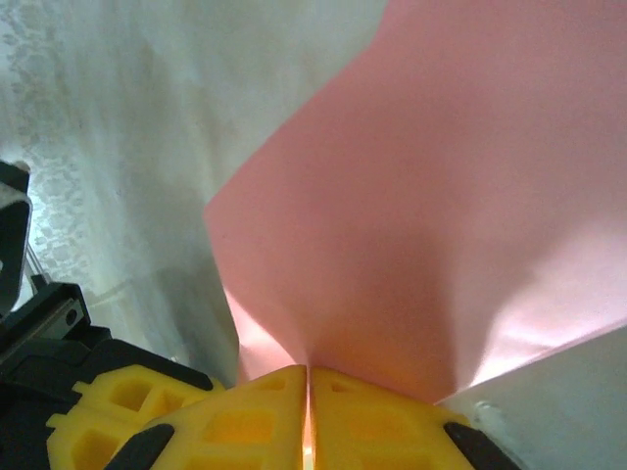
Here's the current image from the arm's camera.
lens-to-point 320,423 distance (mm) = 67
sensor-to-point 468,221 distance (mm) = 61
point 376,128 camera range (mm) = 72
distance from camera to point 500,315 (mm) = 60
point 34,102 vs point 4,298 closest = point 4,298
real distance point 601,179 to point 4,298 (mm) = 140
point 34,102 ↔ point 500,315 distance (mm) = 557
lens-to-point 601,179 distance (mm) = 48
